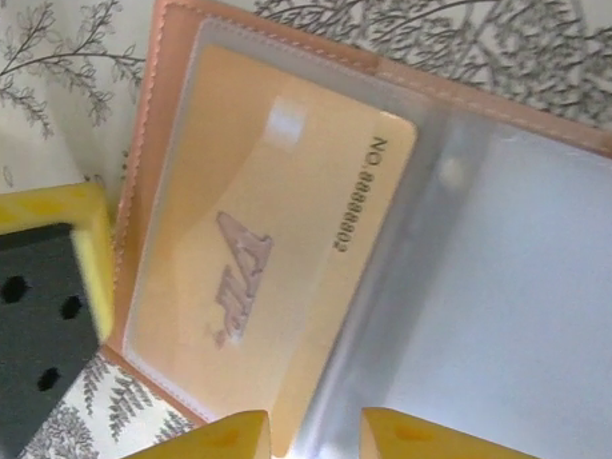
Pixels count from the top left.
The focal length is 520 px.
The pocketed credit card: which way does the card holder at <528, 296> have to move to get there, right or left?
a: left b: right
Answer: a
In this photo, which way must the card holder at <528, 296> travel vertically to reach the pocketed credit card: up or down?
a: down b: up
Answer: b
